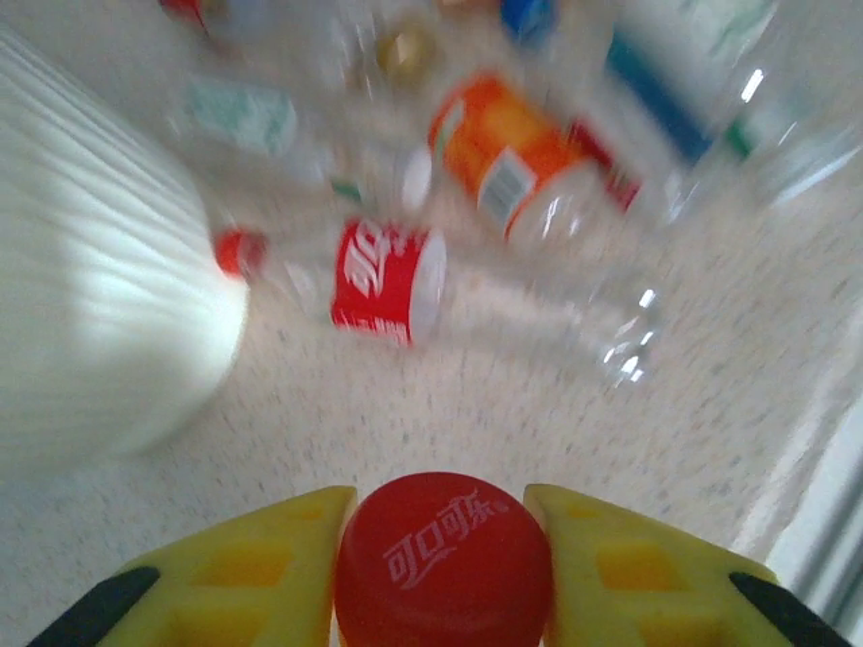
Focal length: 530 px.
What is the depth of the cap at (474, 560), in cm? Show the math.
Actual size: about 3.1 cm
Endpoints: (339, 560), (550, 560)
Size in pixels = 550 - 339 = 211 px
Depth = focal length * actual size / size in pixels = 530 * 3.1 / 211 = 7.8 cm
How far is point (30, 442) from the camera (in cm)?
22.2
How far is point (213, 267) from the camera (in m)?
0.303
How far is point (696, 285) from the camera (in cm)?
28.5
